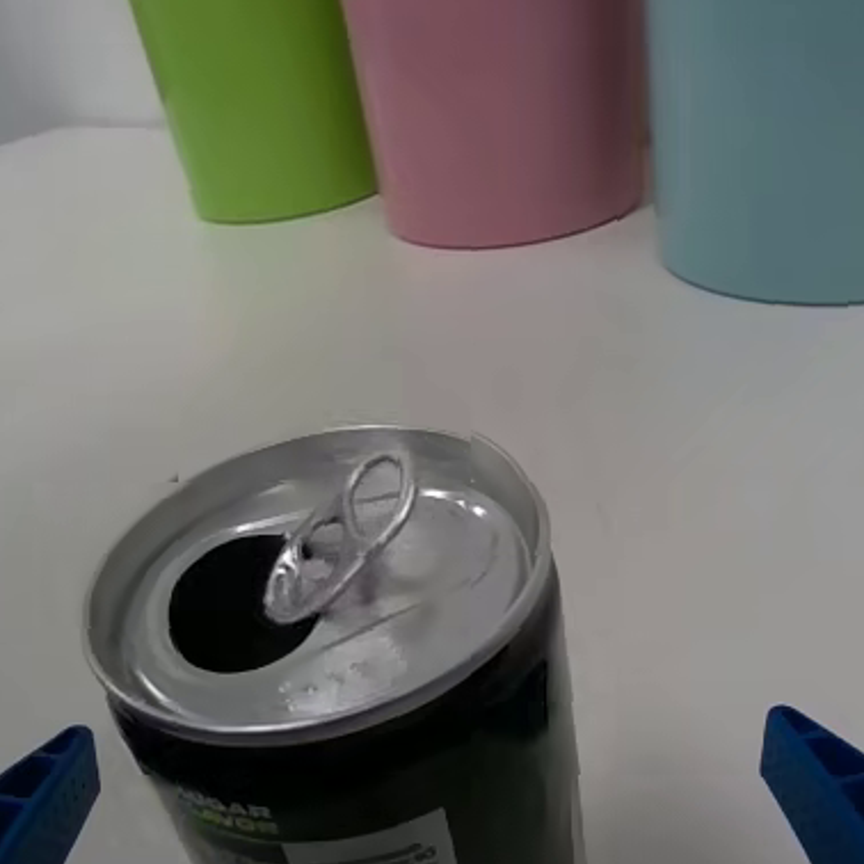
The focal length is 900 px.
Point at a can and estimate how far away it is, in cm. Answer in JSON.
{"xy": [360, 707], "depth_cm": 8.0}
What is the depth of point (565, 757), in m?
0.10
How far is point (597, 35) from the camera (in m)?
0.42
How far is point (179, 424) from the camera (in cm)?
36.2
